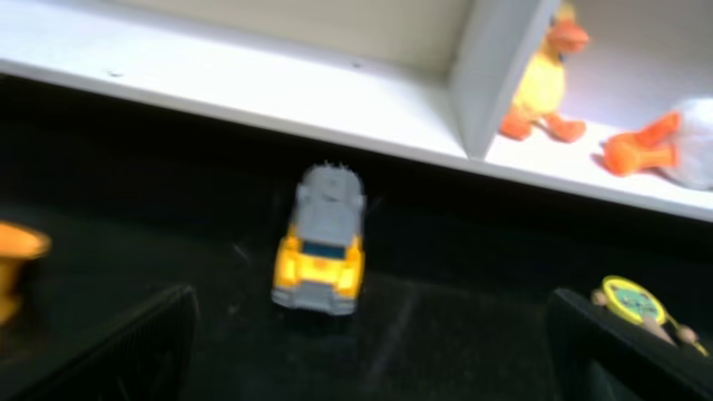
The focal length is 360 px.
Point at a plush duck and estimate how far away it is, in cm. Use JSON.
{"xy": [540, 89], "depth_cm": 34.8}
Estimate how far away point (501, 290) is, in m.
0.325
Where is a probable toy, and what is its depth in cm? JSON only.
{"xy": [320, 255], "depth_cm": 24.5}
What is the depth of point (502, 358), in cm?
27.1
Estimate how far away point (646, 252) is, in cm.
41.7
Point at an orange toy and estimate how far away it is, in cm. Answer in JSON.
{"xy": [23, 241], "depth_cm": 21.1}
